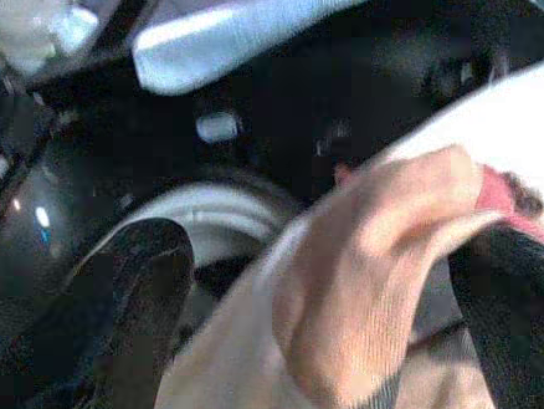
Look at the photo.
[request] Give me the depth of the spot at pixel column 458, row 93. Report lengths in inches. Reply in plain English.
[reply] The spot at pixel column 458, row 93 lies at roughly 11 in from the camera.
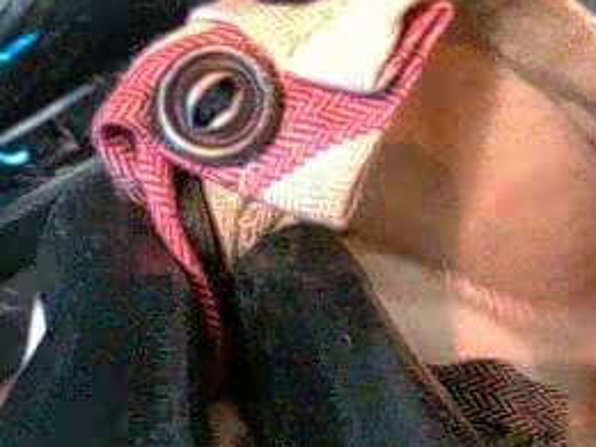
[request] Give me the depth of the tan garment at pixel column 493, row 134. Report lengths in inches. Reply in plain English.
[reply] The tan garment at pixel column 493, row 134 lies at roughly 4 in from the camera.
